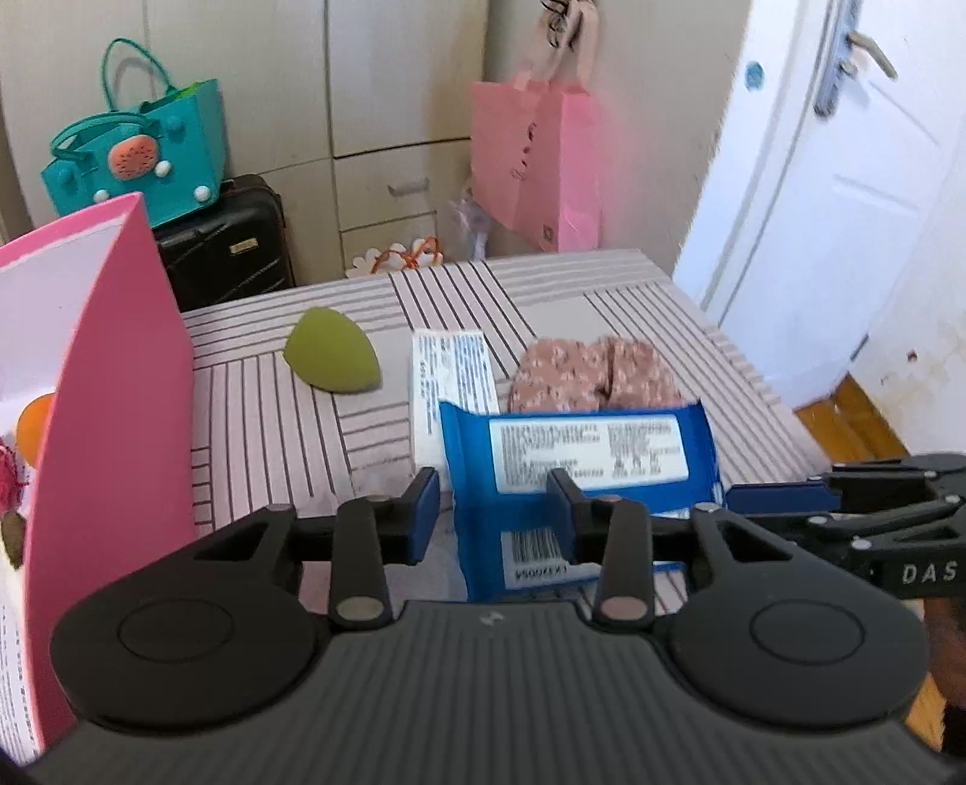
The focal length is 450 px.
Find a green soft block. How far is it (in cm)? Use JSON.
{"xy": [330, 352], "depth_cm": 21.7}
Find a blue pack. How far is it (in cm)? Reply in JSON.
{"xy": [655, 456], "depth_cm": 18.8}
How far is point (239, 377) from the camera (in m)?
0.231
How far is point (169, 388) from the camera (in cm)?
17.8
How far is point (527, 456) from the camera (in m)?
0.176
